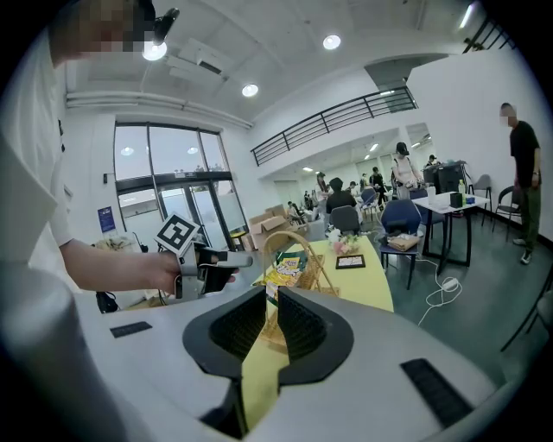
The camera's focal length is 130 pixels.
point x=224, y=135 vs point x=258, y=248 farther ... Point x=224, y=135.
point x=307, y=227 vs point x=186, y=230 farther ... Point x=307, y=227.
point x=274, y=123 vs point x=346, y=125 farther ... Point x=274, y=123.
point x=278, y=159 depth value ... 15 ft.
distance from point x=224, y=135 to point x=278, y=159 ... 7 ft.
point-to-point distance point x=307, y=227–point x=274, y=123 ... 13 ft.
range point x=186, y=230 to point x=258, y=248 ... 11 ft.
